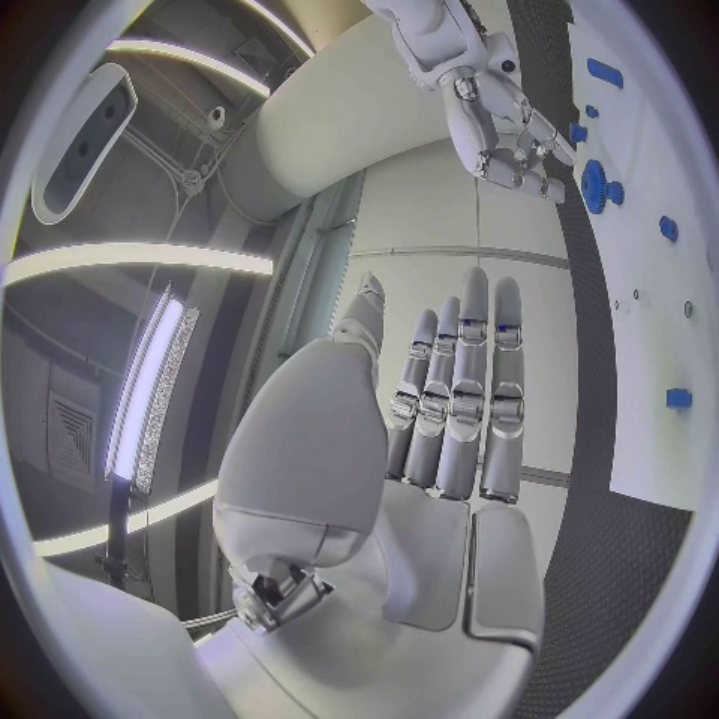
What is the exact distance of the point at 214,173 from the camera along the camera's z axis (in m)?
1.300

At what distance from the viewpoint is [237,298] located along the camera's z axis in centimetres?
190.8

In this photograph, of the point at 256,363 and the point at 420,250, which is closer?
the point at 420,250

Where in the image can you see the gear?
[595, 187]

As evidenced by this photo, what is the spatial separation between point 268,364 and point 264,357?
0.081 metres

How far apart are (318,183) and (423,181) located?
88.1 centimetres

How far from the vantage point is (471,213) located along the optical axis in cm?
102.0

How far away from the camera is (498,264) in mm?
925

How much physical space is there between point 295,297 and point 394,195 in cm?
129.9

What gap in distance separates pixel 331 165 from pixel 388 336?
1.210 meters

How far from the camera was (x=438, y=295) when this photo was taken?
41.36 inches

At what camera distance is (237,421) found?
1661 mm

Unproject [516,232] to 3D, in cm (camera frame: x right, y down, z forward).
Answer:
(87.8, -60.1, 87.7)

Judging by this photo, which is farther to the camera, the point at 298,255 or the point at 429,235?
the point at 298,255

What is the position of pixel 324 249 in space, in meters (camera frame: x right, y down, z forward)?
(-0.423, -1.000, 2.062)

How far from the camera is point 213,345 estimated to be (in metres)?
1.755

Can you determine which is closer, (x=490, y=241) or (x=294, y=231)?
(x=490, y=241)

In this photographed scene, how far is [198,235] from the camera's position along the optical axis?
5.100ft
